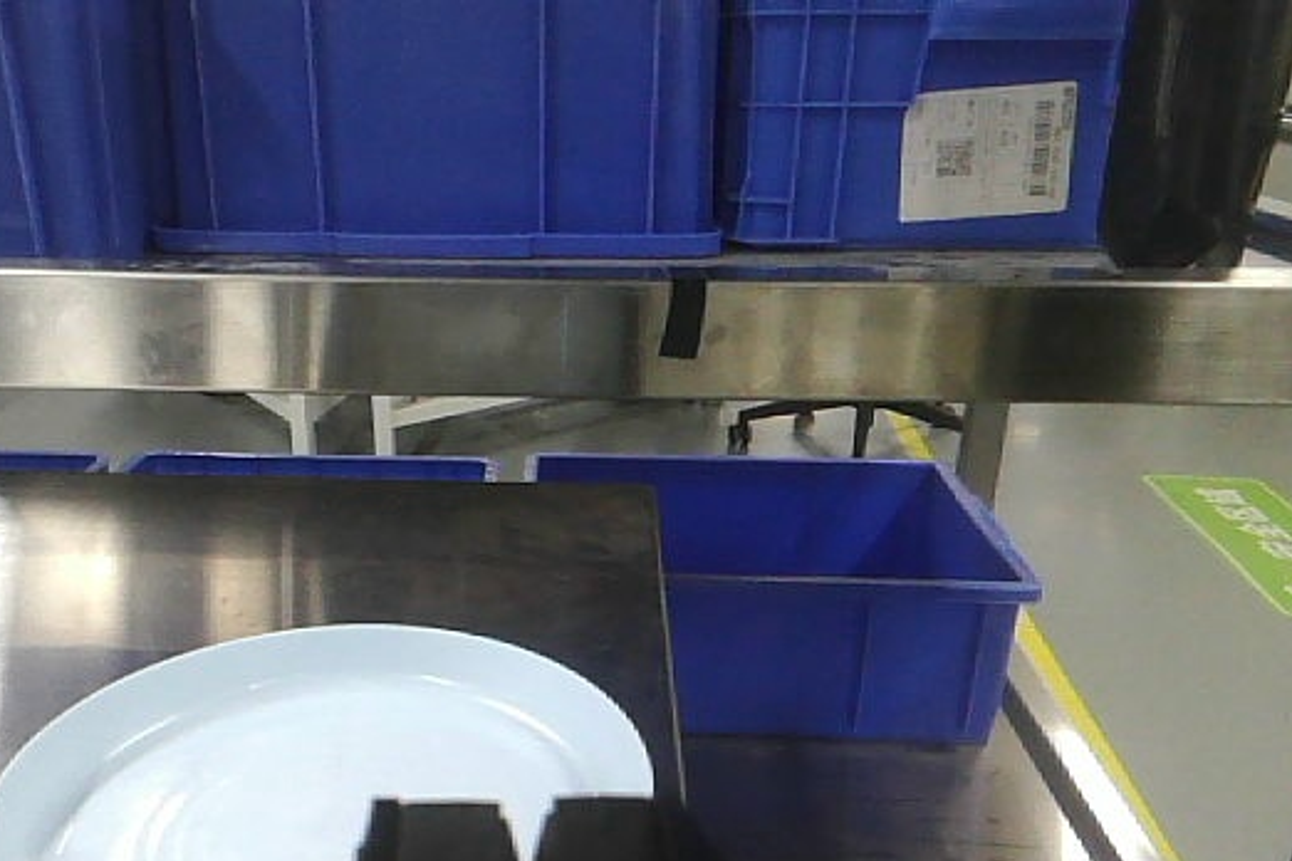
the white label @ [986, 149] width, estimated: 10.0 cm
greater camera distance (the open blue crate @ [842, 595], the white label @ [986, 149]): the open blue crate
